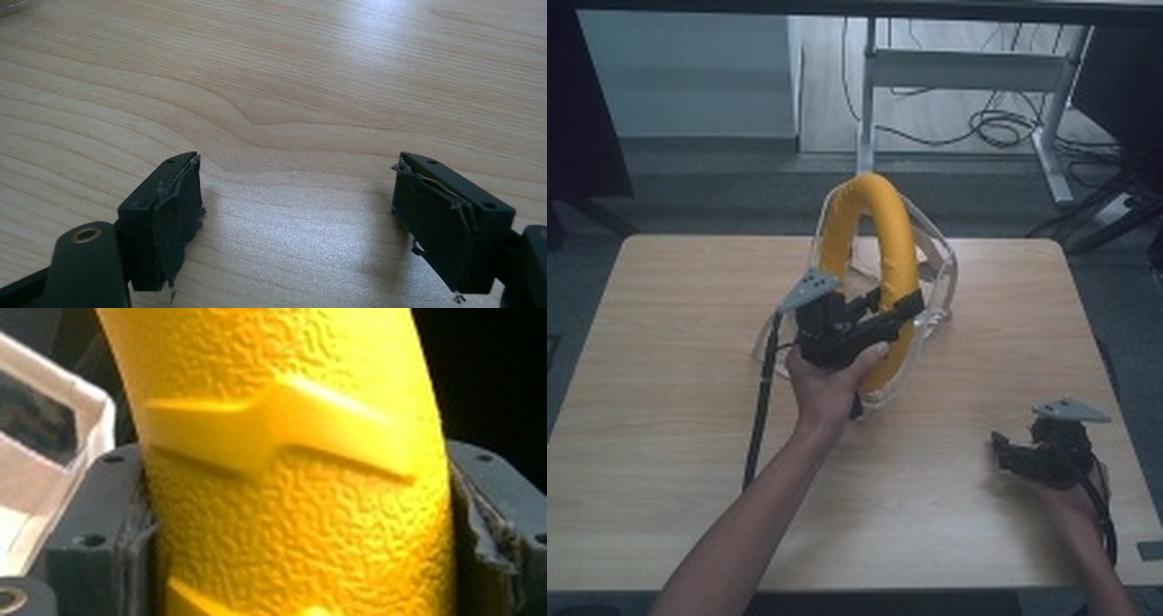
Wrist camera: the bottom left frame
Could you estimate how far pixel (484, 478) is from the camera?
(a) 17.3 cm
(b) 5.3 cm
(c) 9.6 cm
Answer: c
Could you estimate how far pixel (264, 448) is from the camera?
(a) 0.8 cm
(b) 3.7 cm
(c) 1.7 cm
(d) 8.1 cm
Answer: d
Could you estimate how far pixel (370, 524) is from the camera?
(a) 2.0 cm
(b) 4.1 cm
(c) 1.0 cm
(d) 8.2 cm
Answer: d
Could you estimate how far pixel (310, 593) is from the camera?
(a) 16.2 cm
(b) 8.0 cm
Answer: b
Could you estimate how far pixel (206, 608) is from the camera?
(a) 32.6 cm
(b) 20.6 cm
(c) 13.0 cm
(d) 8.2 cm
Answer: d
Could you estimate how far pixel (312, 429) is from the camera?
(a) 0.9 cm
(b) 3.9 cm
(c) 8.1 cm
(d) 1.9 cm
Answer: c
